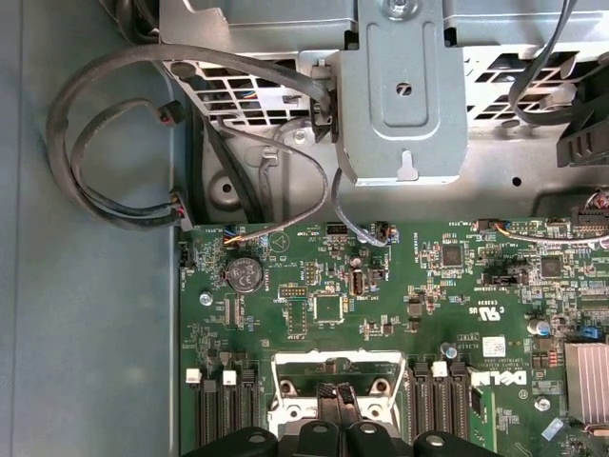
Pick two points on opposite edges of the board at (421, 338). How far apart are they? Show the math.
Actual size: about 22.6 cm
Endpoints: (180, 335), (565, 340)
Apparent size = sqrt((565 - 180)^2 + (340 - 335)^2) = 385 px
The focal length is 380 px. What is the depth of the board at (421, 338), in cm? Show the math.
Distance = focal length * actual size / apparent size = 380 * 22.6 / 385 = 22.3 cm
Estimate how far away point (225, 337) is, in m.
0.222
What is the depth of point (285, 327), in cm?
22.2
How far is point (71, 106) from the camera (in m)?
0.119
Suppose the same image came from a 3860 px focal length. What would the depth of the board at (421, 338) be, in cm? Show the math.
Distance = focal length * actual size / apparent size = 3860 * 22.6 / 385 = 226.6 cm
